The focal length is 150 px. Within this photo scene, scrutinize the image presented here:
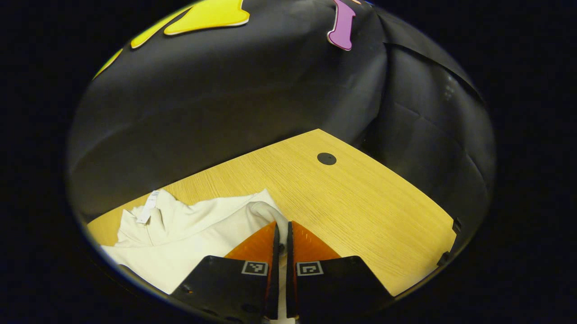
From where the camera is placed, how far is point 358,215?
0.228 metres

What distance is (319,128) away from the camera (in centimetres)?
48.1

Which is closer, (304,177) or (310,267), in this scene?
(310,267)

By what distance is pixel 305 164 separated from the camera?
329 millimetres

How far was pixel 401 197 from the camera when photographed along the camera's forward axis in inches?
10.58

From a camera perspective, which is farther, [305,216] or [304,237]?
[305,216]

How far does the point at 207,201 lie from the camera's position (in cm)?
22.4

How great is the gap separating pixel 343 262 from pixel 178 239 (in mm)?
246

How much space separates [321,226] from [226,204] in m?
0.167

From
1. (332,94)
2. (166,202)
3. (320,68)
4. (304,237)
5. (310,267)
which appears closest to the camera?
(310,267)

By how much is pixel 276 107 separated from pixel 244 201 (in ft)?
0.791

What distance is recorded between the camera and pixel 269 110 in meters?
0.304

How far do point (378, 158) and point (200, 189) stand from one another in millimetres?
783

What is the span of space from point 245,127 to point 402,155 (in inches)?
30.93

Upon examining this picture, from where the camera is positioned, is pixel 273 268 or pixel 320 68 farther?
pixel 320 68

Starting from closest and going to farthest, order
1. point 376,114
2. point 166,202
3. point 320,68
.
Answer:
point 166,202 < point 320,68 < point 376,114

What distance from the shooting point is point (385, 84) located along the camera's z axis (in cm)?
43.9

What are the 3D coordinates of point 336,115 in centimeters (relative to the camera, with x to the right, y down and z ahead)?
(17.8, -19.9, 46.5)

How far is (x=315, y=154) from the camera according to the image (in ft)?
1.201

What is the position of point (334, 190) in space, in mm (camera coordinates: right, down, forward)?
(95, 58, 274)

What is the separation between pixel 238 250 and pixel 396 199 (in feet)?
1.149

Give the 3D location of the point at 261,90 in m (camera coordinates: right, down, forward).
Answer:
(-0.051, -0.172, 0.254)

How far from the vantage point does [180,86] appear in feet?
0.489
